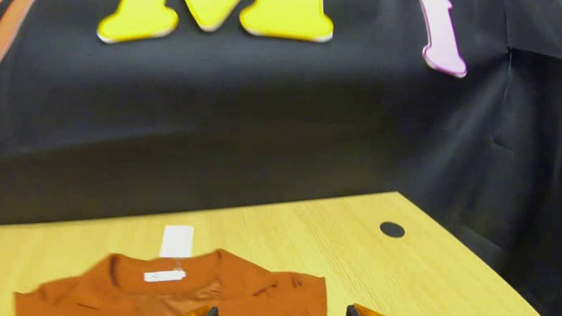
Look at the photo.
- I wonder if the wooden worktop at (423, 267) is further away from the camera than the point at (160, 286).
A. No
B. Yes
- B
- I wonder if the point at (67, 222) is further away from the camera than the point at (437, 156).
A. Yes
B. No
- B
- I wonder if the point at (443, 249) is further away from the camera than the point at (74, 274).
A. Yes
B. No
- A
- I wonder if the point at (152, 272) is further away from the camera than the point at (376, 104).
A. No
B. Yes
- A
